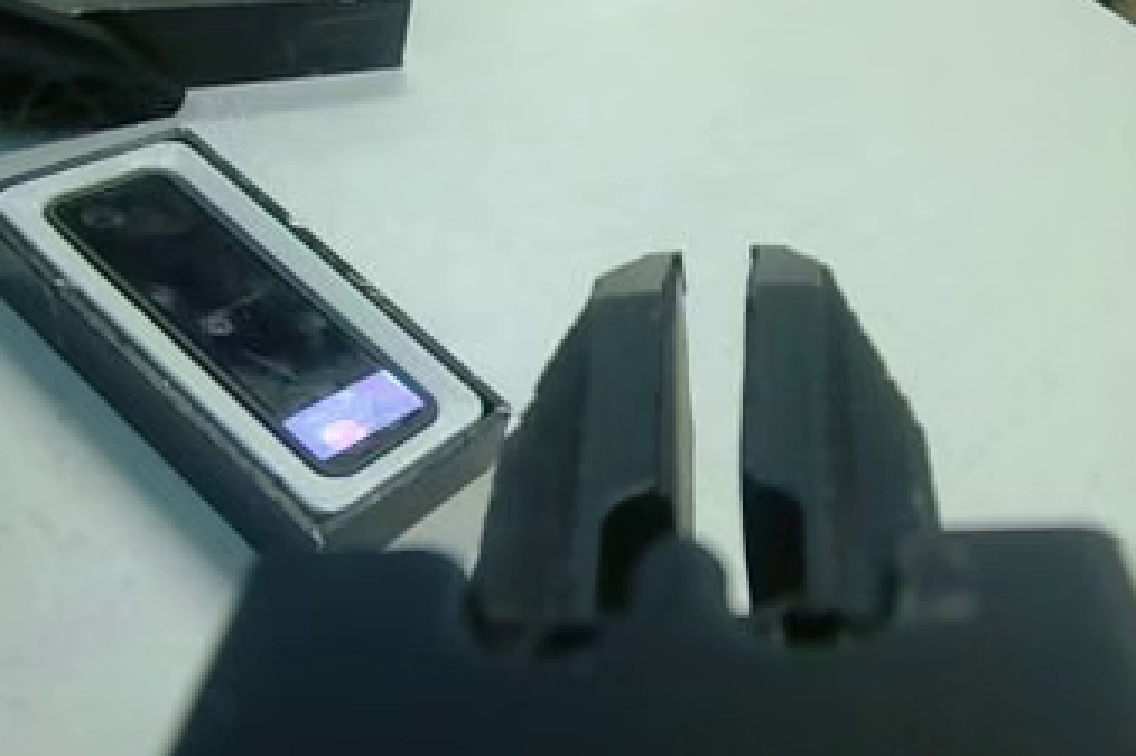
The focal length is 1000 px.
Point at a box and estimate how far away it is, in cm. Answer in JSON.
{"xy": [119, 317], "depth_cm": 18.7}
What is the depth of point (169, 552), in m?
0.181
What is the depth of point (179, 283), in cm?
19.7
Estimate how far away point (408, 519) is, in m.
0.196
